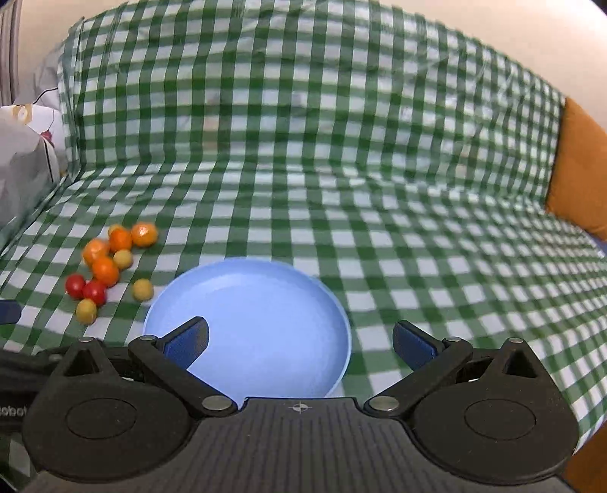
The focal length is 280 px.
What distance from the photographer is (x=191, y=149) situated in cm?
55.6

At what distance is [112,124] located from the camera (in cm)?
48.5

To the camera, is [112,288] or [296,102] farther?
[296,102]

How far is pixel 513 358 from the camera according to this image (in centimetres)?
6.9

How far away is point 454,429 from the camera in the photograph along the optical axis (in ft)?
0.142

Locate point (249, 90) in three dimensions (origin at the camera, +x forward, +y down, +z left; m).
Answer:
(0.513, -0.339, 0.109)

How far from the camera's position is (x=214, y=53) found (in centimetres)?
45.5

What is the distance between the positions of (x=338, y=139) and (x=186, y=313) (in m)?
0.487

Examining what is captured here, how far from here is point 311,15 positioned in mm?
446

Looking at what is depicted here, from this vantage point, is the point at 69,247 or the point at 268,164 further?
the point at 268,164

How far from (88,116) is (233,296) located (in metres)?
0.570

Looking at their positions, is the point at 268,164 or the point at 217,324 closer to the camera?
the point at 217,324

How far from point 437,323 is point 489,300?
11.3cm

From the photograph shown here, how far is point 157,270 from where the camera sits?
335 millimetres

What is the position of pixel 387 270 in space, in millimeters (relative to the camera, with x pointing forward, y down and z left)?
(383, 23, -120)

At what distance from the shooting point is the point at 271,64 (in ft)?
1.612

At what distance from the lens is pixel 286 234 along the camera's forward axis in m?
0.412

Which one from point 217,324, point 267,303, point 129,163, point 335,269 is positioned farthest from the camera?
point 129,163

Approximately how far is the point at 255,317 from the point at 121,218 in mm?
295

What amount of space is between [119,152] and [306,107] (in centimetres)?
43.5

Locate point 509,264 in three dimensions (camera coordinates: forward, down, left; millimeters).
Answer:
(435, 20, -396)

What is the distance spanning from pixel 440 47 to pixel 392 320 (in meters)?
0.644

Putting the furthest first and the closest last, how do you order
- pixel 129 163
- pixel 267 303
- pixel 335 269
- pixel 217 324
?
pixel 129 163
pixel 335 269
pixel 267 303
pixel 217 324
